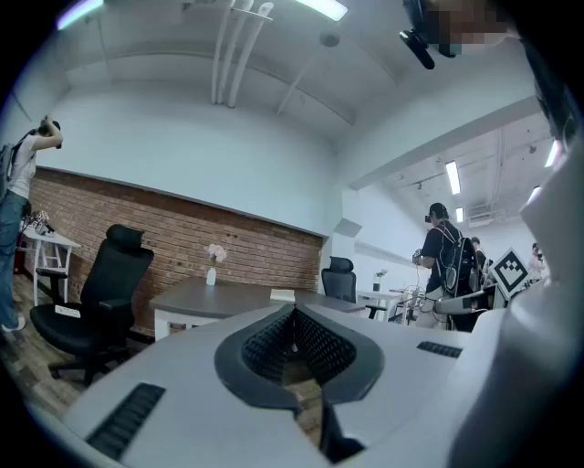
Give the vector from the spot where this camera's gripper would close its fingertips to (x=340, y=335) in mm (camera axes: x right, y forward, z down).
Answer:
(18, -49, 0)

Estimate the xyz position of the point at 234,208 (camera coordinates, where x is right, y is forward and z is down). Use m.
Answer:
(-0.533, 1.218, -0.239)

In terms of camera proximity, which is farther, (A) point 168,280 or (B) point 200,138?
(B) point 200,138

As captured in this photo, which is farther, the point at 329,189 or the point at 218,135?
the point at 329,189

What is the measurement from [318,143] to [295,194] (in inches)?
44.75

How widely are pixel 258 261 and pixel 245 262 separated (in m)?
0.141

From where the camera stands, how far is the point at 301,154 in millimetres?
1734

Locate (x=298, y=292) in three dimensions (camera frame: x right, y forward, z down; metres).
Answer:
(0.073, 1.231, 0.551)

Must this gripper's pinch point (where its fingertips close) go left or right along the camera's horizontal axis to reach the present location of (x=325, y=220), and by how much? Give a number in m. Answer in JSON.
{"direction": "right", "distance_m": 0.428}

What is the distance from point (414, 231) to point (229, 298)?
504.5cm

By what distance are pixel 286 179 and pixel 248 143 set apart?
0.631 metres

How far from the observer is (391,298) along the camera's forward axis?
1421 millimetres

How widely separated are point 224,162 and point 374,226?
2473 millimetres

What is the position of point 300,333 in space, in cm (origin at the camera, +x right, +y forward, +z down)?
(0.7, 9.1, 7.5)

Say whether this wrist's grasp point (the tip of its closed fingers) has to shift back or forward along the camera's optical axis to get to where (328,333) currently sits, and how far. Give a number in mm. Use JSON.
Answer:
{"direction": "back", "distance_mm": 42}

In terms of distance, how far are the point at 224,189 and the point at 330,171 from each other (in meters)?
1.551

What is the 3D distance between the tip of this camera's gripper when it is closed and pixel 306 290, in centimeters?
146.5

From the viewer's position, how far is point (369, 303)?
190.4cm

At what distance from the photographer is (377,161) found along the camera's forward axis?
1.366 metres

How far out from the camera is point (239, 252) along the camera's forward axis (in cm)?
130.5

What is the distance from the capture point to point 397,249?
2.584 meters

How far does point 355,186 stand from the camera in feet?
5.796

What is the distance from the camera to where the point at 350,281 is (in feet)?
4.920

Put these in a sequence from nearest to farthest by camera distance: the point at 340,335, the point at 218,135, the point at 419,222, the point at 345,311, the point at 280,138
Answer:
1. the point at 340,335
2. the point at 345,311
3. the point at 218,135
4. the point at 280,138
5. the point at 419,222

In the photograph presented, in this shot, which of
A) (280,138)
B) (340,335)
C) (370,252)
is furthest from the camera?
(370,252)

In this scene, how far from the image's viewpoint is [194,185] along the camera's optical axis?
42.18 inches

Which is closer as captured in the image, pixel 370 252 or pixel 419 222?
pixel 370 252
